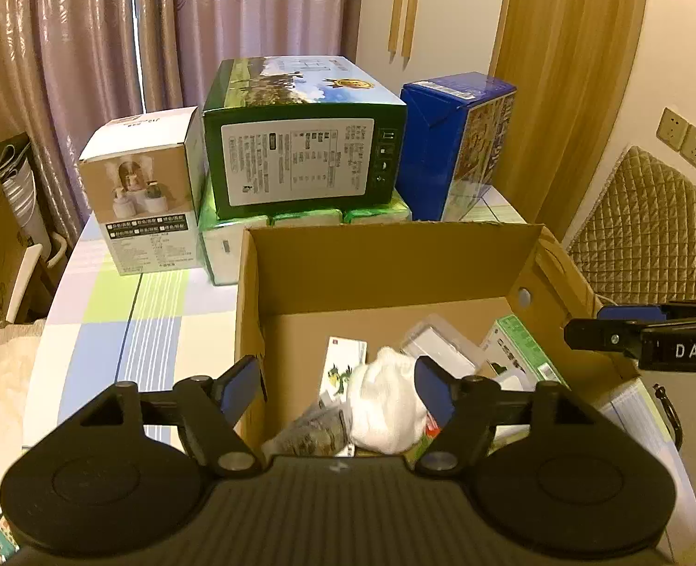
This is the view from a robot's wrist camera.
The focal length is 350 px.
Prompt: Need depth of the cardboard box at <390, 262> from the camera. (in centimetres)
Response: 36.1cm.

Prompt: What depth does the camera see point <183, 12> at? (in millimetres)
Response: 830mm.

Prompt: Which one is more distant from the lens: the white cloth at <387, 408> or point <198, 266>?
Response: Point <198, 266>.

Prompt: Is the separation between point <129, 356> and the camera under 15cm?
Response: No.

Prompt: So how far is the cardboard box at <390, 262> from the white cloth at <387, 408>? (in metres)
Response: 0.155m.

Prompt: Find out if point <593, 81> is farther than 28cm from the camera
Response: Yes.

